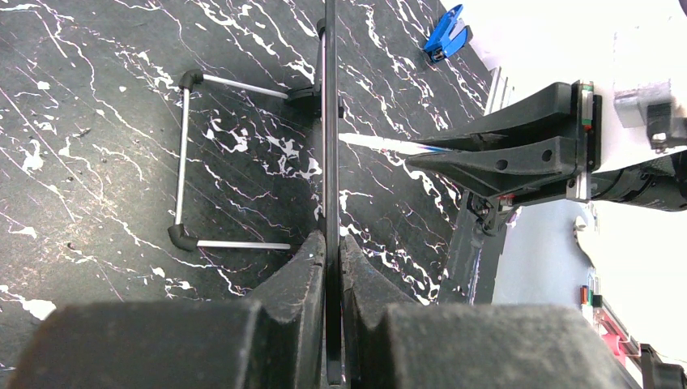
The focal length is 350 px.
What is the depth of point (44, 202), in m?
0.227
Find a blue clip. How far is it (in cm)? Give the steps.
Location: (451, 34)
Edges: (438, 23), (459, 49)
Span in pixels = sqrt((459 - 438)^2 + (49 - 23)^2) = 33 px
Physical span ≈ 5.7 cm
Depth = focal length * physical span / span in pixels = 350 * 5.7 / 33 = 60.5 cm
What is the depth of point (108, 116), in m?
0.262
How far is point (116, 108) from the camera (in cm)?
26.7
